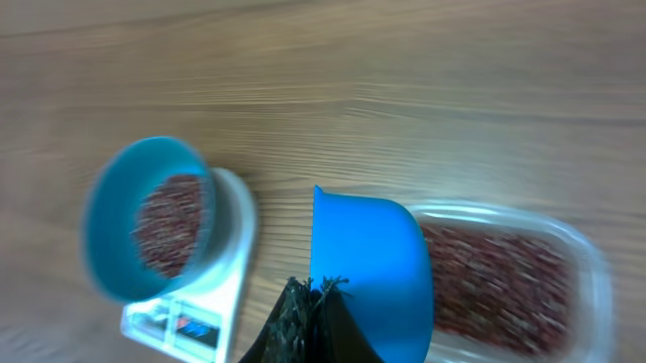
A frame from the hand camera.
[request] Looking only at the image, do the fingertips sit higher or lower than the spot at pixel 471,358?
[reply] higher
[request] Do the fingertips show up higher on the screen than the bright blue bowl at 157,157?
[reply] no
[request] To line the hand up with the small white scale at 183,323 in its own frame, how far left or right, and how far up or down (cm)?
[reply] 16.0 centimeters to the left; 23.6 centimeters down
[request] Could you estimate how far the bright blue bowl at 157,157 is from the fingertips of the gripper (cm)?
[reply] ~34.0 centimeters
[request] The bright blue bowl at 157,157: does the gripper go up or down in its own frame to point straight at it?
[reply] down
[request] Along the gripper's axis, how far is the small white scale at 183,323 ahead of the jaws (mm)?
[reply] ~200 millimeters
